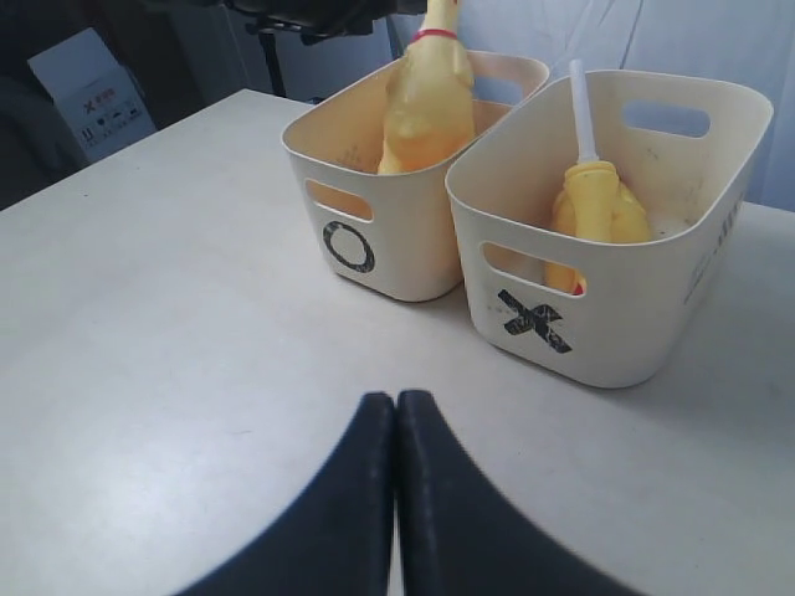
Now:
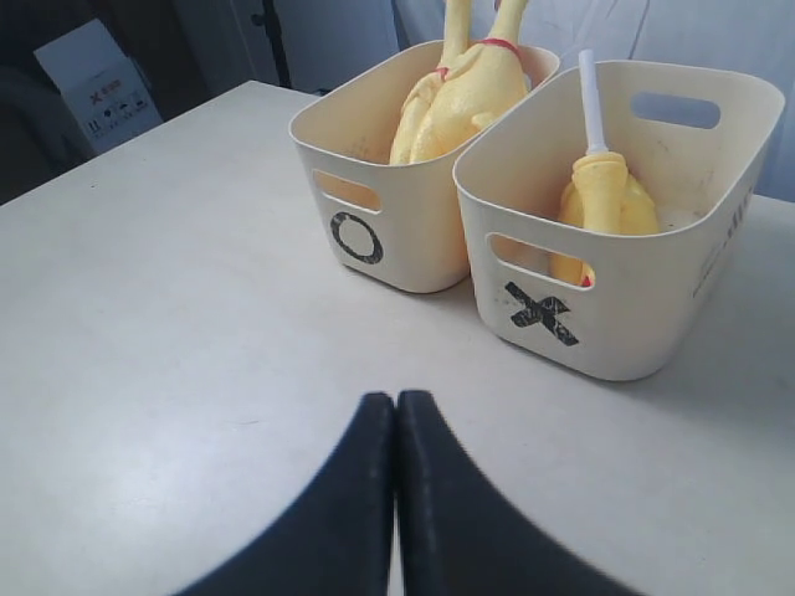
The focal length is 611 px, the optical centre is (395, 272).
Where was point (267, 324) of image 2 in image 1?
[260, 333]
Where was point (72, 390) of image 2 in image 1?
[64, 400]
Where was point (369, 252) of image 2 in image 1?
[361, 261]
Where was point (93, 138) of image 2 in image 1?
[87, 146]
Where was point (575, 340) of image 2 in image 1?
[568, 348]
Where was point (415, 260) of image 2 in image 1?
[408, 268]
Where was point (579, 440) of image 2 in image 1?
[572, 447]
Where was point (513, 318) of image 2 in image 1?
[506, 326]
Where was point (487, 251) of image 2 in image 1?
[480, 259]
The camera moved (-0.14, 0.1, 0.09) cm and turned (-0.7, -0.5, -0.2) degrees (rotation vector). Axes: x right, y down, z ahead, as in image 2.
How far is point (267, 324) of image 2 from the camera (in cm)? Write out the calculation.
Same point in image 1: (260, 333)
Lens distortion: small
With the camera's turn undone = (260, 333) rotated by (0.7, 0.5, 0.2) degrees = (266, 325)
Disparity in x = 266 - 267 = -1 px, too small to triangulate
Depth by eye ≈ 55.8 cm
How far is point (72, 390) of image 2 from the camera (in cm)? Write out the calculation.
Same point in image 1: (64, 400)
Lens distortion: small
With the camera's turn undone = (64, 400) rotated by (0.7, 0.5, 0.2) degrees = (71, 391)
Disparity in x = 71 - 72 = -1 px, too small to triangulate
Depth by eye ≈ 53.2 cm
